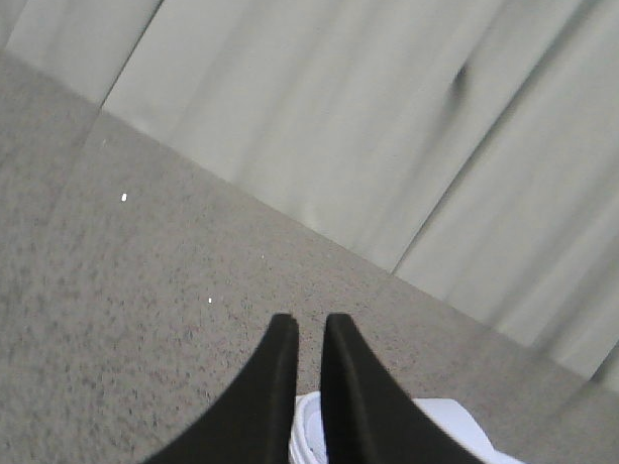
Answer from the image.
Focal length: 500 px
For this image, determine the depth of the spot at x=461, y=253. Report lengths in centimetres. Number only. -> 70.2
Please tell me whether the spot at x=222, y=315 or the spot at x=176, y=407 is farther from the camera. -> spot at x=222, y=315
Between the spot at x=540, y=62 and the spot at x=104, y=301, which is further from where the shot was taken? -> spot at x=540, y=62
